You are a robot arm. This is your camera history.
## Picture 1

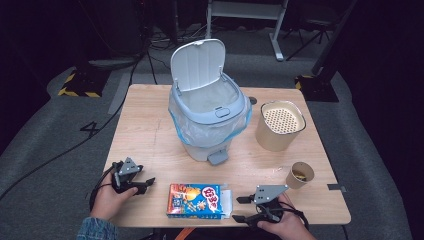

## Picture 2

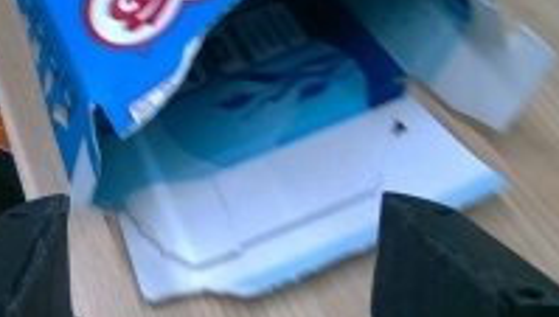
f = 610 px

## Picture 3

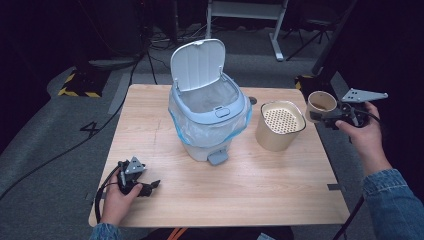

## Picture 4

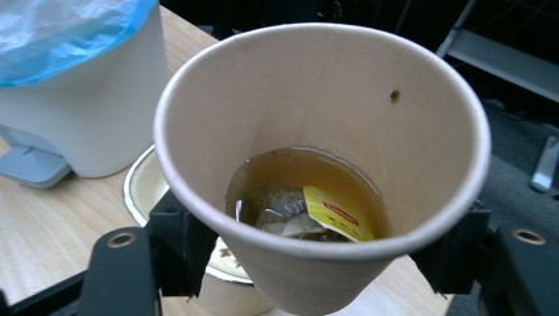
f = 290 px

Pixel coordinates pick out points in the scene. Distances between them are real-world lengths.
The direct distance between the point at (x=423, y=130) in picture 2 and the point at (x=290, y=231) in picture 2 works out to 45mm.
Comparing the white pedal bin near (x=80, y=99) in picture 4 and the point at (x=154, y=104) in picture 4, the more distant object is the point at (x=154, y=104) in picture 4.
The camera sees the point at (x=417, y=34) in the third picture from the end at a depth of 173mm.
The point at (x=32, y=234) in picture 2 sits 81mm from the camera.
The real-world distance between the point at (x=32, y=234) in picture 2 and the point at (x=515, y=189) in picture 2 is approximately 119mm.
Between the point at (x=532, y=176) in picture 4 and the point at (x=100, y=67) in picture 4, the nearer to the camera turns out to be the point at (x=100, y=67) in picture 4.
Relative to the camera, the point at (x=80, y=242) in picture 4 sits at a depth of 289mm.
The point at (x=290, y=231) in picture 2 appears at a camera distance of 148mm.
